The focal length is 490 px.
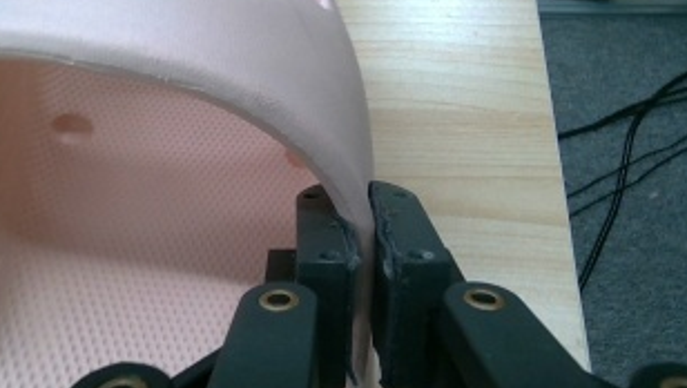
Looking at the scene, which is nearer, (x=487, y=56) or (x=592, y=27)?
(x=487, y=56)

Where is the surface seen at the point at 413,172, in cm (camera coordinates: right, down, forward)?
(2.7, -0.8, 19.4)

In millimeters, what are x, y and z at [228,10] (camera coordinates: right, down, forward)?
(-22, -35, 90)

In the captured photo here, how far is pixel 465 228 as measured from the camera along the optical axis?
18.2 cm

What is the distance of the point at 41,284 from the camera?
157 millimetres

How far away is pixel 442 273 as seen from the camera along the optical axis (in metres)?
0.080

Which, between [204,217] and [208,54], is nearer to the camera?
[208,54]

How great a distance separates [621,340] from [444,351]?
997 millimetres

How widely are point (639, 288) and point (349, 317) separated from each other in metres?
1.051

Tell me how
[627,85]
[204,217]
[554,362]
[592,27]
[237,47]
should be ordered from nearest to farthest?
[554,362]
[237,47]
[204,217]
[627,85]
[592,27]

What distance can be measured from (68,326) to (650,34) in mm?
1473

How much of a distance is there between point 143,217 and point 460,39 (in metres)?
0.159

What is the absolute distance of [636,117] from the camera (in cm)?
114.6

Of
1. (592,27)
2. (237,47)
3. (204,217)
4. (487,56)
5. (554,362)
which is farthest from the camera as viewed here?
(592,27)

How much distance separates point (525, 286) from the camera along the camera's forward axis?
17.1 centimetres

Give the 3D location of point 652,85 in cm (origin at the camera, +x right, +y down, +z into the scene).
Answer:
(72.7, -25.5, 118.8)

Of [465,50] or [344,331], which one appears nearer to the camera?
[344,331]

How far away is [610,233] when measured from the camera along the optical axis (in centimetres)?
101.3

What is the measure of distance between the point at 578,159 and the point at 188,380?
3.832 ft

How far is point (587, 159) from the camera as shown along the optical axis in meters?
1.098

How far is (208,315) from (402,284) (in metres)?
0.102

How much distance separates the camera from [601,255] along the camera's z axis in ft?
3.253

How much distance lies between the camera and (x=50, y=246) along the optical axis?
0.530ft
